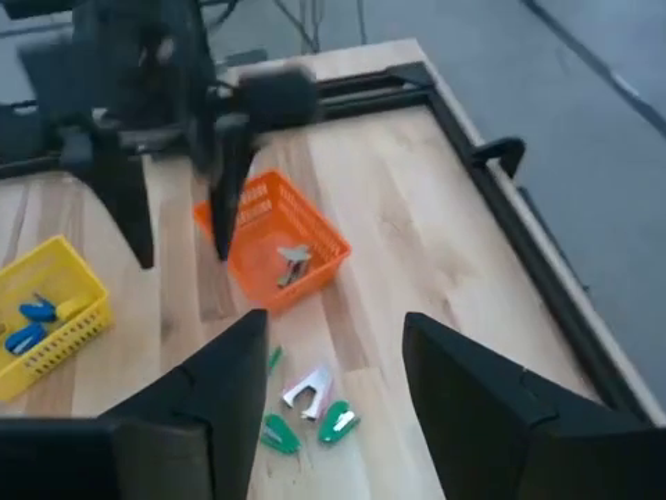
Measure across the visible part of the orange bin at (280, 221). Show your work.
Actual size: about 11.8 cm
Opposite edges: (237, 280), (313, 207)
Size in pixels = sqrt((313 - 237)^2 + (280 - 207)^2) = 105 px
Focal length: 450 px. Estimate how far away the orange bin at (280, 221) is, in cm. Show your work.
Depth = focal length * actual size / size in pixels = 450 * 11.8 / 105 = 50.6 cm
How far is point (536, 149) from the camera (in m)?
1.809
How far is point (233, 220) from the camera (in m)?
0.273
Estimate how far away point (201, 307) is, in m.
0.493
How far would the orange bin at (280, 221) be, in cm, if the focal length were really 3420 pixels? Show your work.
Depth = focal length * actual size / size in pixels = 3420 * 11.8 / 105 = 384.3 cm
